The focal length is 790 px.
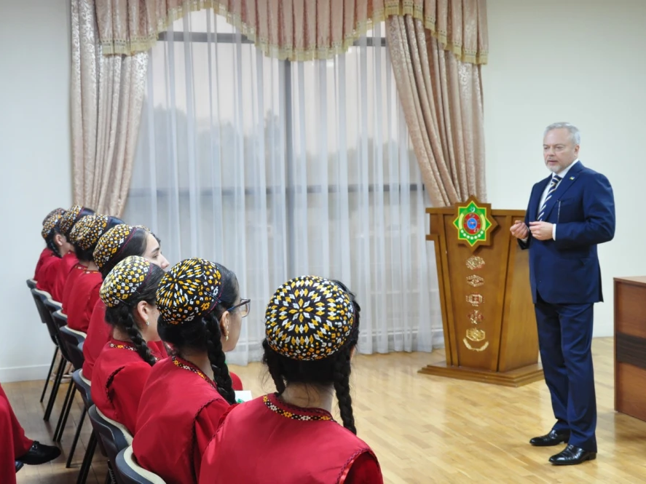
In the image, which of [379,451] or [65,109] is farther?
[65,109]

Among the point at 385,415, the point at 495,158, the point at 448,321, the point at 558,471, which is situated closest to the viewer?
the point at 558,471

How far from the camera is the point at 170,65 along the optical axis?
591cm

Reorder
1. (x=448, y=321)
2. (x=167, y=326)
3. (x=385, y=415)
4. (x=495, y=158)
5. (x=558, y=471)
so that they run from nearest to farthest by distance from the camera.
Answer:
(x=167, y=326)
(x=558, y=471)
(x=385, y=415)
(x=448, y=321)
(x=495, y=158)

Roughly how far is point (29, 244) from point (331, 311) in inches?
190

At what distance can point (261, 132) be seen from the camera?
6100mm

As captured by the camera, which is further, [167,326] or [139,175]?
[139,175]

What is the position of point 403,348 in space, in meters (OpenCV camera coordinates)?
(0.66, 0.88, 6.50)

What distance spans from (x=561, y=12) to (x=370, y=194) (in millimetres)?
2301

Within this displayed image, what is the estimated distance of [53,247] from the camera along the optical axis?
5.27m

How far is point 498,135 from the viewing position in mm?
6645

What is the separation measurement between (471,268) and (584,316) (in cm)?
179

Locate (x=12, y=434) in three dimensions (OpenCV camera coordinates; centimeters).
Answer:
(-121, 76, 311)

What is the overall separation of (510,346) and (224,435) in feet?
13.4

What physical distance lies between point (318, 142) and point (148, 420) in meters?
4.59

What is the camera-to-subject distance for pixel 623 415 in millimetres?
4383

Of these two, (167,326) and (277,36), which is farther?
(277,36)

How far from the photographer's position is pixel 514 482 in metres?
3.42

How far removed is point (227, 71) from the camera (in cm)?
605

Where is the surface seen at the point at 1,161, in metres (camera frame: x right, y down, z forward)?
(-2.29, -0.57, 5.65)

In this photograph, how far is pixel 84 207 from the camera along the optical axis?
543 cm

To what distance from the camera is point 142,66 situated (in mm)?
5780

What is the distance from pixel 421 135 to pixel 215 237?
1.82 meters
